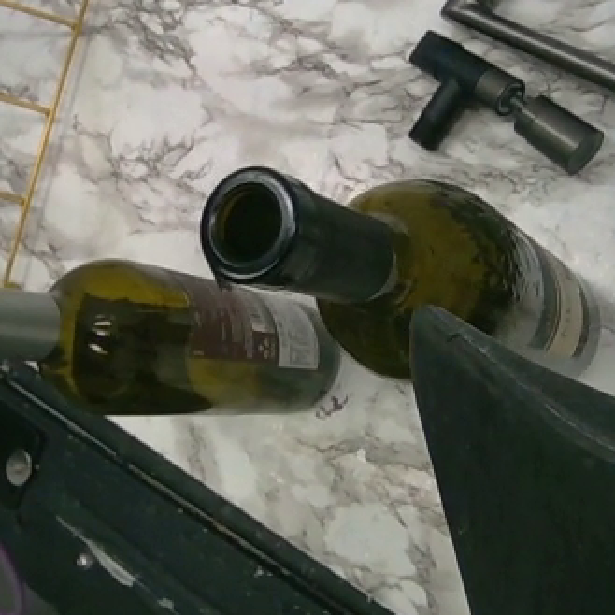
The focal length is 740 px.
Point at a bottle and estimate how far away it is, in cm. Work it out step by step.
Pixel: (414, 243)
Edges: (392, 376), (407, 182)
Span in pixels = sqrt((407 - 392)^2 + (376 - 182)^2) = 195 px
Actual span: about 6.7 cm
Depth = focal length * actual span / span in pixels = 740 * 6.7 / 195 = 25.4 cm
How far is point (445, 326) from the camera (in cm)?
12.7
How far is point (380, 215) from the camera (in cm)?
23.4
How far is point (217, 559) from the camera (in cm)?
49.7
